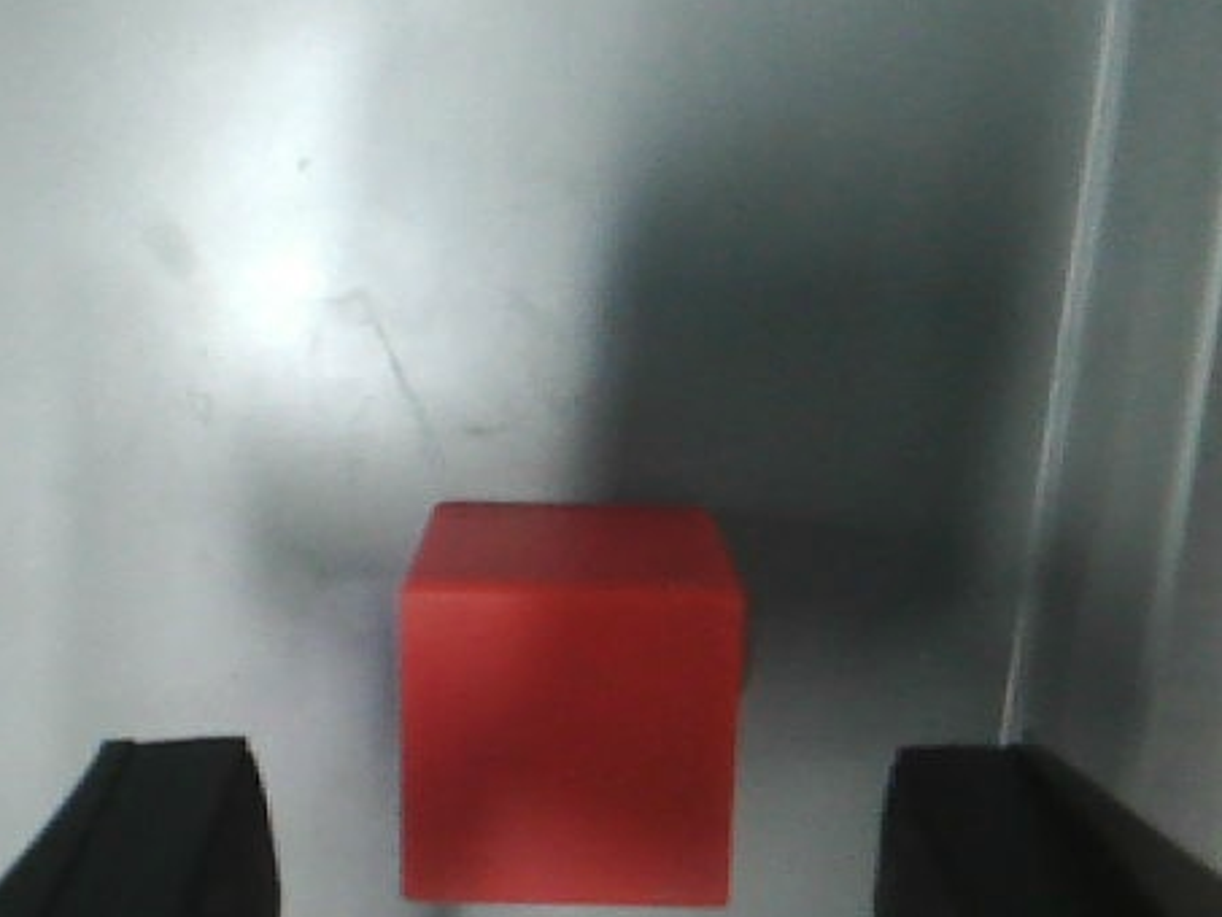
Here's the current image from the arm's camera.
Where along the depth axis is the red block, counting from the camera, in cm? Tell me briefly. Answer: Around 13.6 cm.
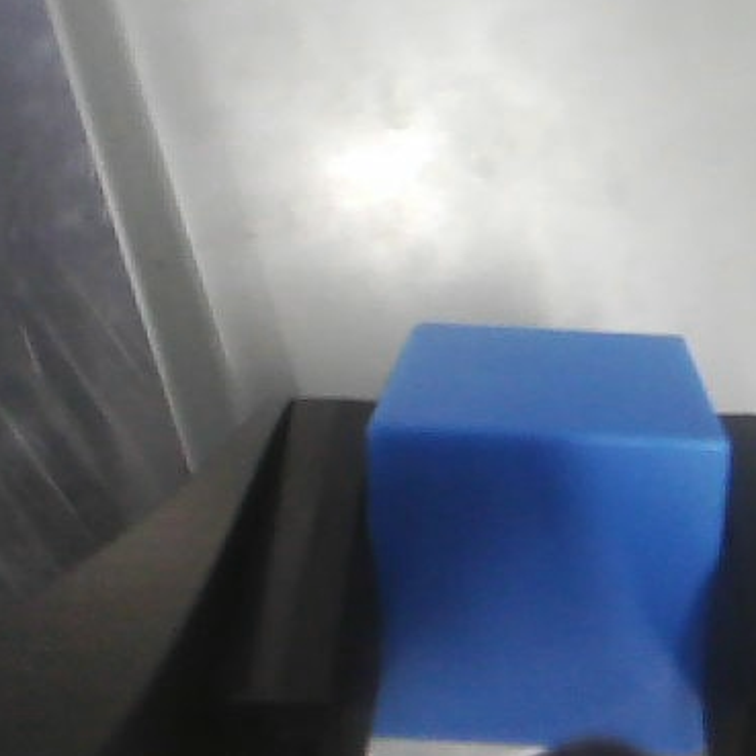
Where along the depth axis is the blue block, counting from the camera, in cm? Tell me briefly. Answer: Around 9.4 cm.
